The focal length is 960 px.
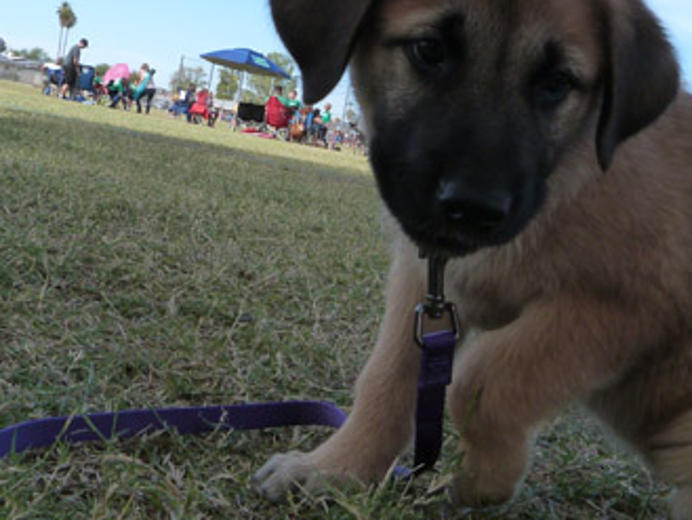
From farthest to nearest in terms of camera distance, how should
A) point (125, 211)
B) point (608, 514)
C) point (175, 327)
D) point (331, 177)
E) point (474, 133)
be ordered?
point (331, 177) > point (125, 211) > point (175, 327) > point (608, 514) > point (474, 133)

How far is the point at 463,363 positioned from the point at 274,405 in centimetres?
63

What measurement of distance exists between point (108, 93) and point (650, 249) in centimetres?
3698

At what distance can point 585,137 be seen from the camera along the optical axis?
7.97 feet

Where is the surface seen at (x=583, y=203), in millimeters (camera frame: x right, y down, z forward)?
(573, -139, 2307)

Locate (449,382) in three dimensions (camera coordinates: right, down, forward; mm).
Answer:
(254, 293, 2408)

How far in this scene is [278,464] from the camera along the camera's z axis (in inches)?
93.1

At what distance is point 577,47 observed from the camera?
2.32 metres

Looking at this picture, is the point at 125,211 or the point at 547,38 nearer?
the point at 547,38

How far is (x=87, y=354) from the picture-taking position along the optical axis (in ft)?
9.71

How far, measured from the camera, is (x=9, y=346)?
9.53 feet

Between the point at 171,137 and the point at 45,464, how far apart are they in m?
14.0

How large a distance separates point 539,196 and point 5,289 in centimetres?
204

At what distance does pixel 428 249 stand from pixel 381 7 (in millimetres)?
628

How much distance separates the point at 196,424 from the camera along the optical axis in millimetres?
2571

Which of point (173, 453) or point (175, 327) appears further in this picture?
point (175, 327)

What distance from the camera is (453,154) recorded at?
2101 millimetres

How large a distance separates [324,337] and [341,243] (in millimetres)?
2466

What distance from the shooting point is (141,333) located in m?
3.28

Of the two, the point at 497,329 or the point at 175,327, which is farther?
the point at 175,327

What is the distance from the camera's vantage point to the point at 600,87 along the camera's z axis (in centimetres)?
241

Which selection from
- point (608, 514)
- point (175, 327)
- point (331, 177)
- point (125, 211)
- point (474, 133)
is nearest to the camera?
point (474, 133)

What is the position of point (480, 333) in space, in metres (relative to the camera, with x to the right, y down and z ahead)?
(0.34, 0.18, 2.49)
